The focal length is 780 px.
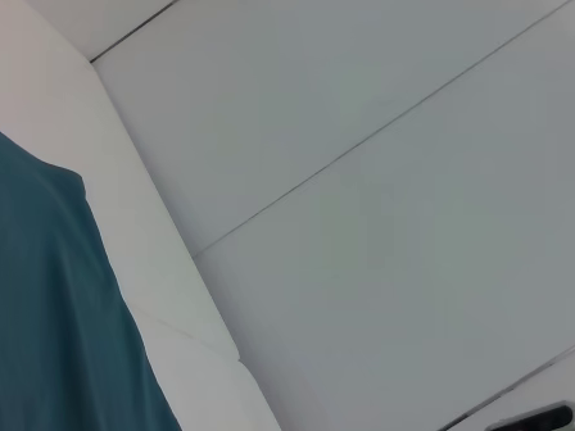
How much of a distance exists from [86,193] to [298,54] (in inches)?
17.57

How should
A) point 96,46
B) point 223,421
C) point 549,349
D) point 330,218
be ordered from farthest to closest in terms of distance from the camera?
point 96,46 > point 330,218 > point 549,349 > point 223,421

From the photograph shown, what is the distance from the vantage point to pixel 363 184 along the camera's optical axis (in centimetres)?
106.2

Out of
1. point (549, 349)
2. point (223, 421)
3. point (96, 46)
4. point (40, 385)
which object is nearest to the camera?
point (40, 385)

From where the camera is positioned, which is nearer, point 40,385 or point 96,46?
point 40,385

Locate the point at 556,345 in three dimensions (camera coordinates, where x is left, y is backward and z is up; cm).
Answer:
(-31.3, -91.0, -15.2)

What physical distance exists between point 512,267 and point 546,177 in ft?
0.400

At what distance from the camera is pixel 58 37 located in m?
1.183

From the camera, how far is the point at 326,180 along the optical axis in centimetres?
108.2

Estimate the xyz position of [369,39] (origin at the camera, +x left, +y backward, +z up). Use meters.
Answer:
(-0.116, -1.126, 0.252)

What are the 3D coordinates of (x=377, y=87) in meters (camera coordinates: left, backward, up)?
(-0.126, -1.099, 0.178)

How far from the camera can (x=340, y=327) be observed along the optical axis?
1007mm

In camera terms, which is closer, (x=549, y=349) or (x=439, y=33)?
(x=549, y=349)

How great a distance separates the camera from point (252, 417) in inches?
34.43

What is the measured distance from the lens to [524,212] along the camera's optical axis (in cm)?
97.3

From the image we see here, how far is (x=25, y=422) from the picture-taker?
45.5 centimetres

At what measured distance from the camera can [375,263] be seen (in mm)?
1020

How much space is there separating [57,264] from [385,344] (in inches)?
18.98

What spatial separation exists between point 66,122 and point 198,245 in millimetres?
272

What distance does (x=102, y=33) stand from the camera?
1.235 meters

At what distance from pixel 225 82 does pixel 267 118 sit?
97 millimetres

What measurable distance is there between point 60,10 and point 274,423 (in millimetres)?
676

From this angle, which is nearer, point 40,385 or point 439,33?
point 40,385
